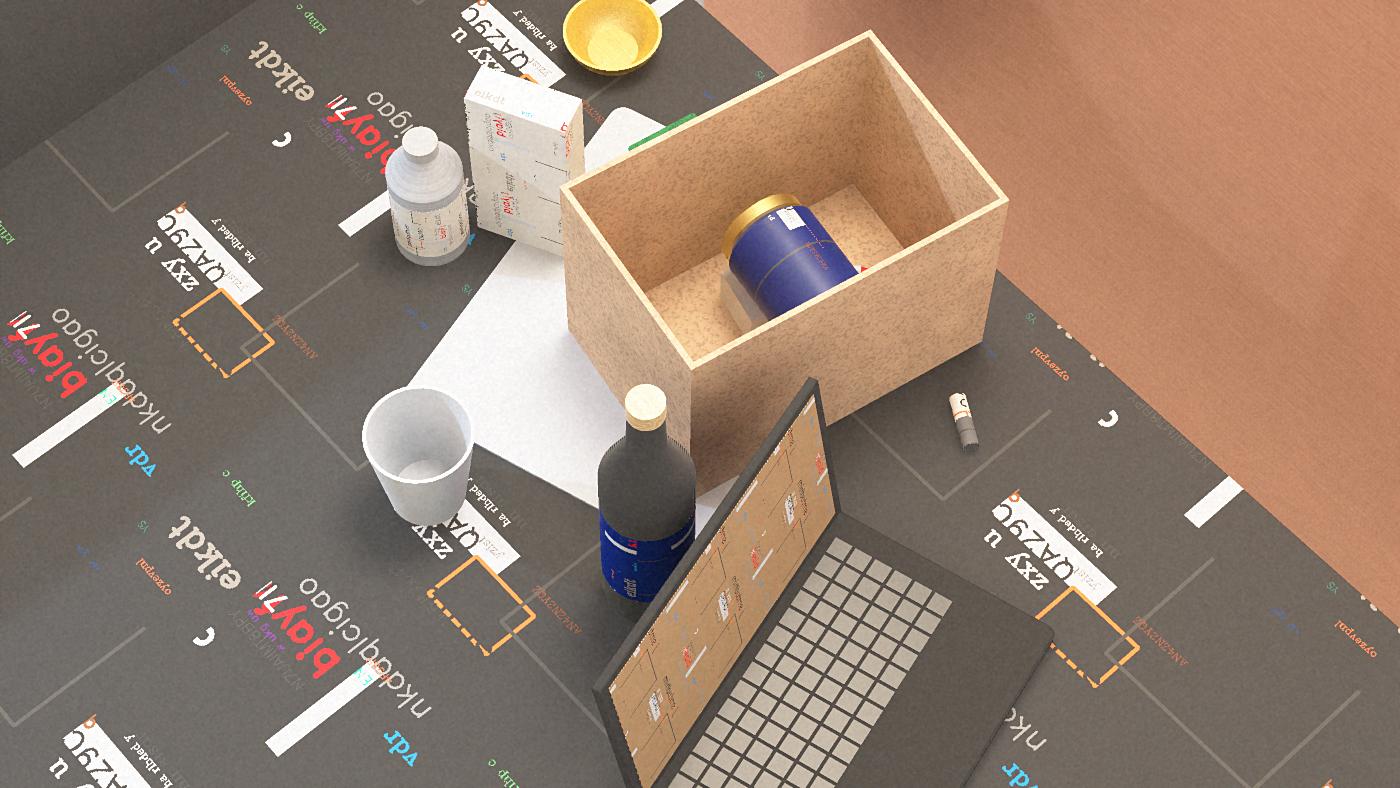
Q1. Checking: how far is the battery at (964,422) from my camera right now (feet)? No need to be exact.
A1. About 8 feet.

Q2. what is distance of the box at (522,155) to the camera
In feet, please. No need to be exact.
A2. About 8 feet.

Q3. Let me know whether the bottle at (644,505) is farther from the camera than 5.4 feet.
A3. Yes.

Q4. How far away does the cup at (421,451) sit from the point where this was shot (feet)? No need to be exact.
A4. About 8 feet.

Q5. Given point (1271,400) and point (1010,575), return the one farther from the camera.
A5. Point (1271,400).

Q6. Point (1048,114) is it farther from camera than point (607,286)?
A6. Yes.

